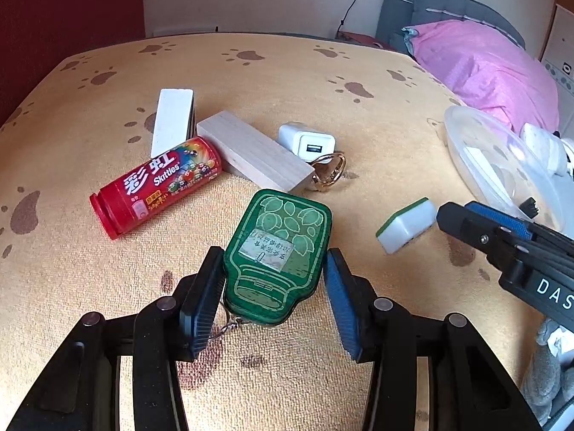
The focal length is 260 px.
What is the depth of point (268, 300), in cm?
9.7
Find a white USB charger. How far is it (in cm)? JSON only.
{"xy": [306, 143], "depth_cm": 17.9}
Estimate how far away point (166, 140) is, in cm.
19.5
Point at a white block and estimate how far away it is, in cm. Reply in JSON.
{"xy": [173, 122], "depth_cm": 19.5}
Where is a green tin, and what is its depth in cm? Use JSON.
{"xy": [278, 258], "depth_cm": 11.0}
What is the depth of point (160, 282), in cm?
13.3
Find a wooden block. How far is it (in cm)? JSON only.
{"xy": [256, 156], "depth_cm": 17.1}
